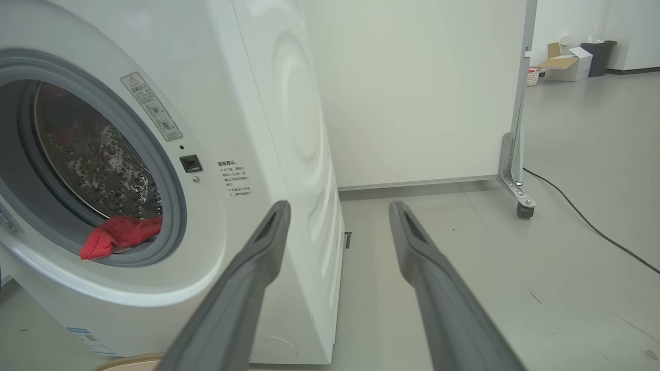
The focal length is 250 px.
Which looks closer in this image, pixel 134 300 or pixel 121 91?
pixel 121 91

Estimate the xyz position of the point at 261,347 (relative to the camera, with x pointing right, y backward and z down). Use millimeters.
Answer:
(-126, -495, 283)

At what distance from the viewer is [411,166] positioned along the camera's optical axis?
937 millimetres

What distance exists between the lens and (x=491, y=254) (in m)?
0.702

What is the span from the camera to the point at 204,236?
37.4 cm

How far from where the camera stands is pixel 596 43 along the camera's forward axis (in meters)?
2.386

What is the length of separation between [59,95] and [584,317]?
108.0cm

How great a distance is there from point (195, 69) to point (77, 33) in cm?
13.8

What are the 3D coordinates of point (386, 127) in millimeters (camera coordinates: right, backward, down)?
(213, -879, -270)

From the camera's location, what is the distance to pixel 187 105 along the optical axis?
0.257 m

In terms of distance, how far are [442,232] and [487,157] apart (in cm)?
33.2

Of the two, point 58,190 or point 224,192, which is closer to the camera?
point 224,192

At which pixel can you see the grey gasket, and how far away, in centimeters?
(177,218), 35.9 centimeters

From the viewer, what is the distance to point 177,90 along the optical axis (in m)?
0.251

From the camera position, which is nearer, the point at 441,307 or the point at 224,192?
the point at 441,307

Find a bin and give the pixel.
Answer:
[599,59]

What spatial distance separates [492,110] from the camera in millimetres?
807

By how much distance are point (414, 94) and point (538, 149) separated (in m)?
0.834

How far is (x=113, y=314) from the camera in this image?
0.482 m
